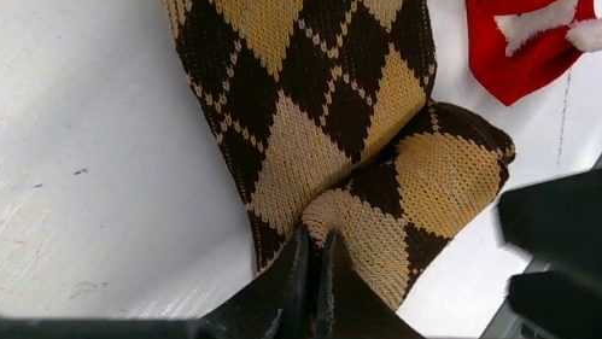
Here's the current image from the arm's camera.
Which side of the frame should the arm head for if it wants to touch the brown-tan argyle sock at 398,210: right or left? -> right
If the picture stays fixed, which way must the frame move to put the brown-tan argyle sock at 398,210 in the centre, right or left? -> right
